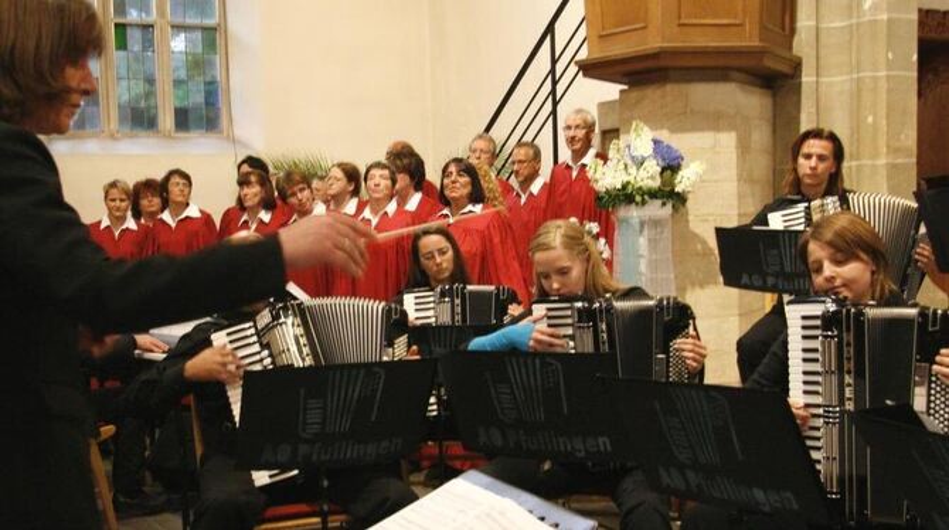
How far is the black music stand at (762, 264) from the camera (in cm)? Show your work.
Edge pixels: (718, 257), (805, 262)
True span ≈ 36.0 cm
Span in the image = √((805 - 718)² + (262 - 257)²) = 87 px
Focal length ≈ 1140 px
Distance from the camera = focal length × true span / span in the image = 1140 × 36.0 / 87 = 471.7 cm
